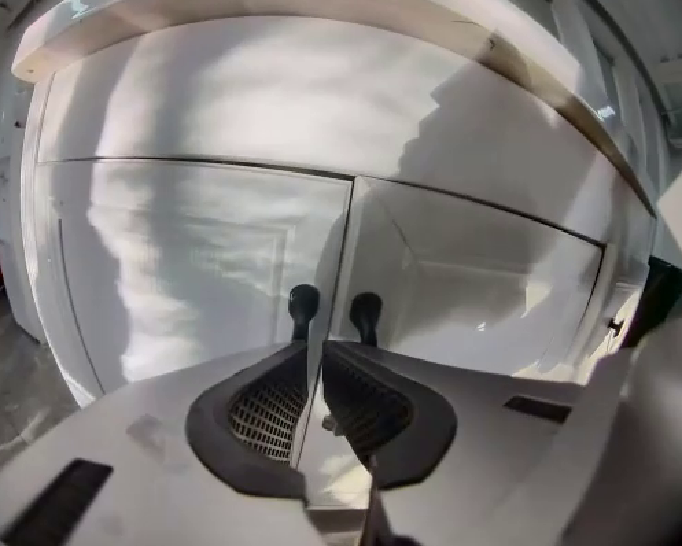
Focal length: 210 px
lens-to-black vertical bar handle @ [302, 302] distance: 116 millimeters
camera depth of the point at [295, 147]: 82 millimeters
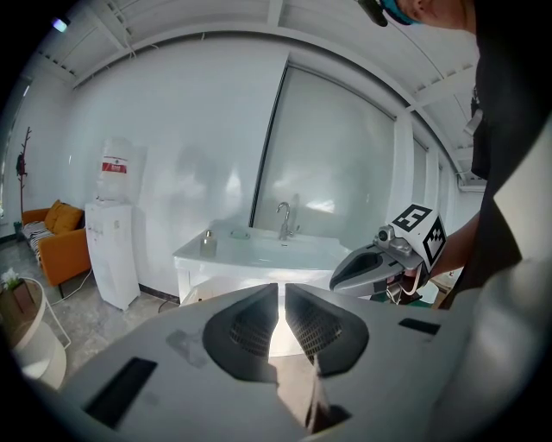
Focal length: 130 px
lens-to-sink @ [258, 253] distance: 624 millimeters
camera depth of the point at [210, 162]: 802 millimeters
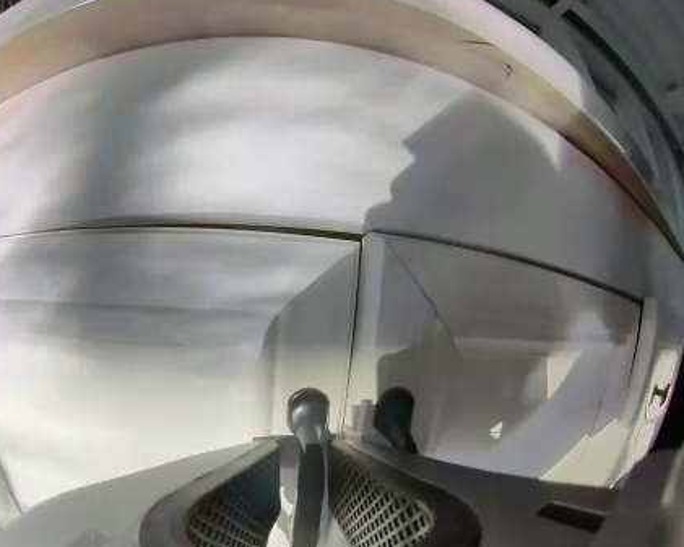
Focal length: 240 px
lens-to-point at [268, 169] distance: 83 millimeters
camera depth of the dark upright bar handle @ [307, 421]: 88 millimeters
